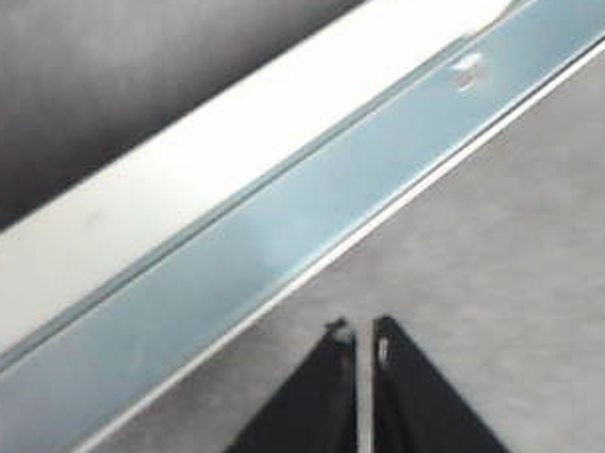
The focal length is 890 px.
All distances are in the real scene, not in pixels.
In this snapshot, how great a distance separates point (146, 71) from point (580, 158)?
0.124 meters

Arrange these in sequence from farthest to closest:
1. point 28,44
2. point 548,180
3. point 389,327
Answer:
1. point 548,180
2. point 28,44
3. point 389,327

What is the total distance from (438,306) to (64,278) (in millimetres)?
101

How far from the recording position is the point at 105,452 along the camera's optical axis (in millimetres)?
206

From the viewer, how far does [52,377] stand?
0.535 feet

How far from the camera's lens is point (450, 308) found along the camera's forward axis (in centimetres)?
23.2

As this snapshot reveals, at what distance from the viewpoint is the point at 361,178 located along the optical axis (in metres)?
0.187

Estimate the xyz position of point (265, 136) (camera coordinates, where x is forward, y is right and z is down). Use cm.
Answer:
(18.6, -0.8, -1.9)

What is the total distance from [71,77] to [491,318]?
123 mm

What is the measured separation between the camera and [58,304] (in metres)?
0.168

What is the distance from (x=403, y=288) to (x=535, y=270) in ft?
0.126

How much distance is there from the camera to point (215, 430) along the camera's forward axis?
0.212m

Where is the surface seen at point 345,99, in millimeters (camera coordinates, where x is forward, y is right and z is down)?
(193, 9, -28)

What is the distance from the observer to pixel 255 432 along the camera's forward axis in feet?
0.303

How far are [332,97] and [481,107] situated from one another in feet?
0.115

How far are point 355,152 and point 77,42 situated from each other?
0.082 meters

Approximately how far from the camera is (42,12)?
0.224 metres

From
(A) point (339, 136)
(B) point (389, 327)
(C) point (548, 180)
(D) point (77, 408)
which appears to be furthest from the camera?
(C) point (548, 180)

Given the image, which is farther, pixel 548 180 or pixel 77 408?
pixel 548 180

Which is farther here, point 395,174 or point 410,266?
point 410,266

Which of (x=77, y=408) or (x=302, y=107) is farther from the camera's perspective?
(x=302, y=107)

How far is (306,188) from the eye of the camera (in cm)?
18.4

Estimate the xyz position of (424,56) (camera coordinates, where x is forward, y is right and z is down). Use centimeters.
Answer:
(20.0, 2.8, -3.9)
